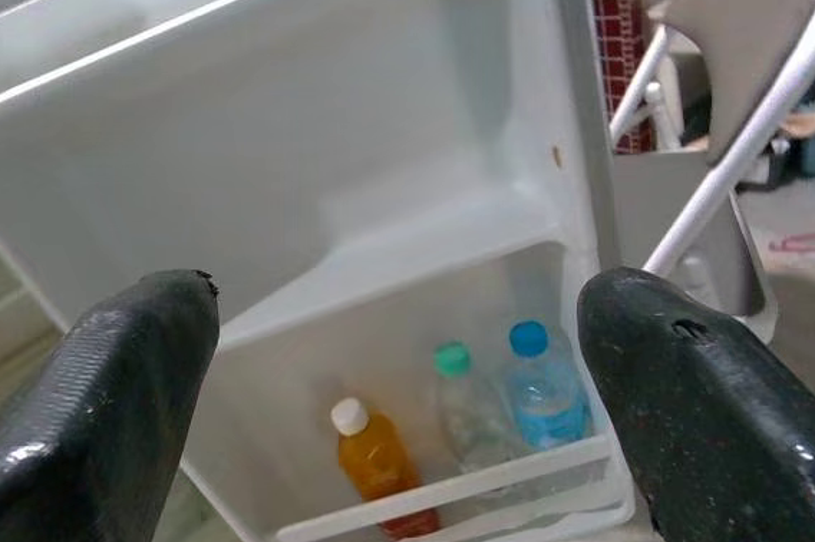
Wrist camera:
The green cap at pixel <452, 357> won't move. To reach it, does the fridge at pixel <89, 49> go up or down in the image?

Down

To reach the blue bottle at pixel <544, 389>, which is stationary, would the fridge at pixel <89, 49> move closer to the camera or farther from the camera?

Farther

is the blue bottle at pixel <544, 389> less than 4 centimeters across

No

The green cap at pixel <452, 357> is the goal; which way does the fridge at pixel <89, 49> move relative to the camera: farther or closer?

Farther

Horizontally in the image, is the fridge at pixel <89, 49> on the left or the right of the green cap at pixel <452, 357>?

Left

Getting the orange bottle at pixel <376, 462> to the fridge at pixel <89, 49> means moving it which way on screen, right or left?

Left

